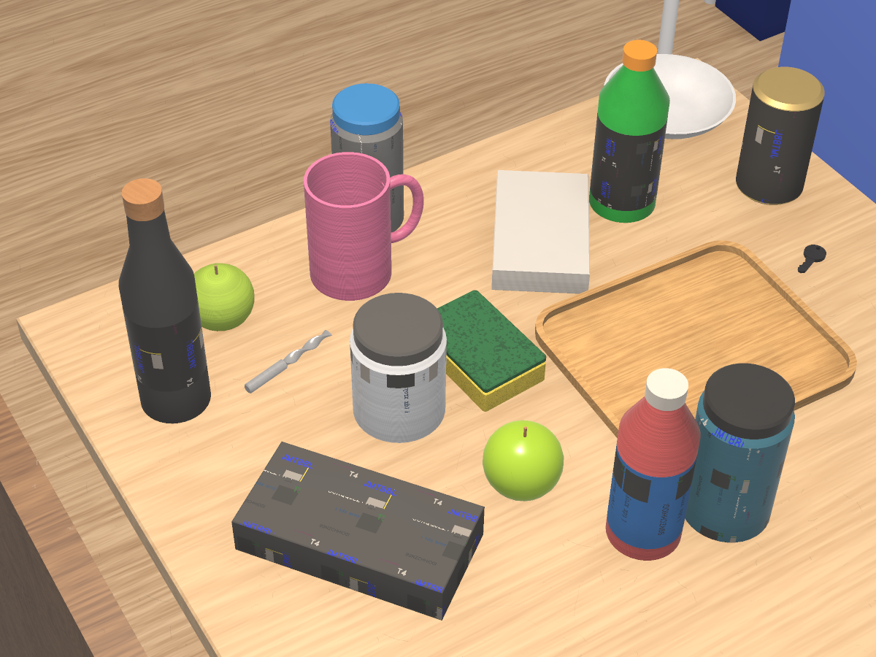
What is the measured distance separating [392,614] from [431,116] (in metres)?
1.977

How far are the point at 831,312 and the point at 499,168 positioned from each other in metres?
0.356

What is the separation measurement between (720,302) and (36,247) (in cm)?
167.9

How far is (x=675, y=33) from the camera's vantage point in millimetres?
3271

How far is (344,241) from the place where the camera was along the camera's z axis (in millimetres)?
1383

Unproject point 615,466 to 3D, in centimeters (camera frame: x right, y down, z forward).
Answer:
(13.4, 10.4, 119.1)

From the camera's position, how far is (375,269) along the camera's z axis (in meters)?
1.419

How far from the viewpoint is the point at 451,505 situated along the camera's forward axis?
4.012 feet

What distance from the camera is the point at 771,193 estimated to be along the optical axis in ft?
4.975

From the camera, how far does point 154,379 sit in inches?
50.82

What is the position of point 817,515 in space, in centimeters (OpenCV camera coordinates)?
(30.5, 15.0, 126.5)

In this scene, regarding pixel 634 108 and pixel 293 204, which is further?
pixel 293 204

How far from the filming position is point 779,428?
1.154m

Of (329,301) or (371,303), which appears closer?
(371,303)

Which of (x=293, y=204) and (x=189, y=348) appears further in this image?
(x=293, y=204)

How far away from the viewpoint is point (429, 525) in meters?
1.209

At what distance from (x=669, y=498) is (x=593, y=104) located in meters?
0.586
